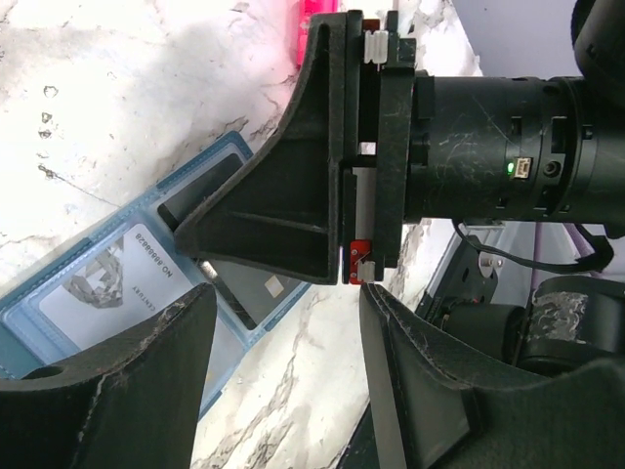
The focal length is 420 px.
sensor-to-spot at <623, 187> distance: 14.4 cm
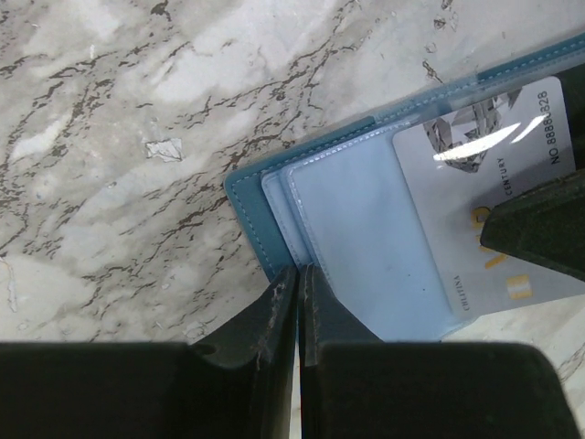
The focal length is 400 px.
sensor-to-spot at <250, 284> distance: 15.4 cm
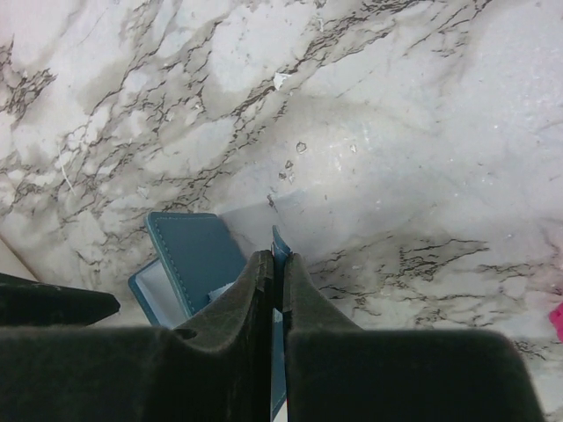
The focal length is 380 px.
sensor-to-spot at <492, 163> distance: 16.1 cm
